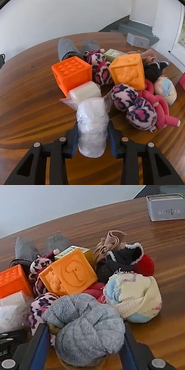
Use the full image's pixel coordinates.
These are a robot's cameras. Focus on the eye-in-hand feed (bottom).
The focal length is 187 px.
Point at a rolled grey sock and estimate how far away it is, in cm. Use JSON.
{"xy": [86, 331], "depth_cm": 9.3}
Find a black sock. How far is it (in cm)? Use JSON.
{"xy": [120, 258], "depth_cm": 23.2}
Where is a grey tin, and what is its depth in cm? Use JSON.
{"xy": [167, 208], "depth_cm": 43.1}
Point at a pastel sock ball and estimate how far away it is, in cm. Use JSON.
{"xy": [135, 298], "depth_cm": 19.6}
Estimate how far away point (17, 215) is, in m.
1.786
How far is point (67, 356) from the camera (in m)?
0.095
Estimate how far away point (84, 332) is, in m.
0.093
